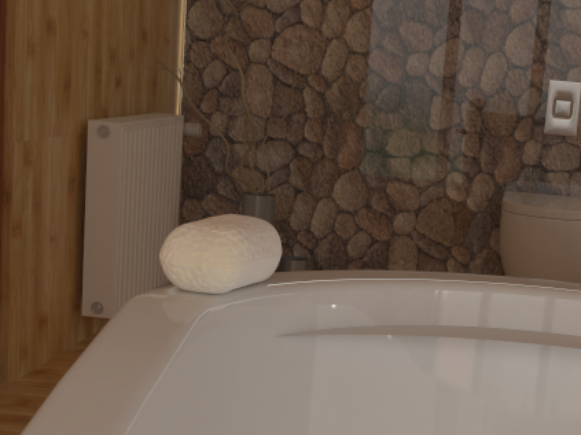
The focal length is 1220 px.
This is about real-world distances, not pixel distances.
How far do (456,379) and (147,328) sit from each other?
44cm

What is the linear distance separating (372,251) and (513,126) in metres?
0.71

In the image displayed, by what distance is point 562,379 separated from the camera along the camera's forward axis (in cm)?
145

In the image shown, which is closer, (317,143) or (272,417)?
(272,417)

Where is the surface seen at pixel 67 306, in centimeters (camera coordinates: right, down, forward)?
(-67, 27, 379)

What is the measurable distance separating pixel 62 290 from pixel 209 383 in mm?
2544

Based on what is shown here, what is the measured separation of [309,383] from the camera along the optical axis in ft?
4.58

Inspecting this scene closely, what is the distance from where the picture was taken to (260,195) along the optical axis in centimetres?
441

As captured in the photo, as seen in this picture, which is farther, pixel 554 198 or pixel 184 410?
pixel 554 198

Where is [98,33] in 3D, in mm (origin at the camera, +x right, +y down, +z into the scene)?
(-580, -558, 3856)

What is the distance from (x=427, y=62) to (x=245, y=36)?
693mm

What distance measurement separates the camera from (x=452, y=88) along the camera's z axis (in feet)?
14.9

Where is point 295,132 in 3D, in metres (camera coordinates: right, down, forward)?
(0.02, -0.32, 4.66)

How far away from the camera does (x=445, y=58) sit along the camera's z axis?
4.52m

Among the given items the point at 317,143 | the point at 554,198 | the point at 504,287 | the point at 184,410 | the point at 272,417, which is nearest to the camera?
the point at 184,410

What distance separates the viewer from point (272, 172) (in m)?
4.70

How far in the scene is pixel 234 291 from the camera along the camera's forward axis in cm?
132

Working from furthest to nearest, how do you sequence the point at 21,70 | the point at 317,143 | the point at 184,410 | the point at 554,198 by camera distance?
the point at 317,143, the point at 554,198, the point at 21,70, the point at 184,410

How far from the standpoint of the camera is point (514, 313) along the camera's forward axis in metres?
1.47

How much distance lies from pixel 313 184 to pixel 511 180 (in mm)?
752

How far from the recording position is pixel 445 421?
1464 millimetres

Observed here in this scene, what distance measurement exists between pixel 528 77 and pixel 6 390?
7.29ft

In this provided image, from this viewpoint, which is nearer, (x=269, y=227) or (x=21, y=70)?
(x=269, y=227)
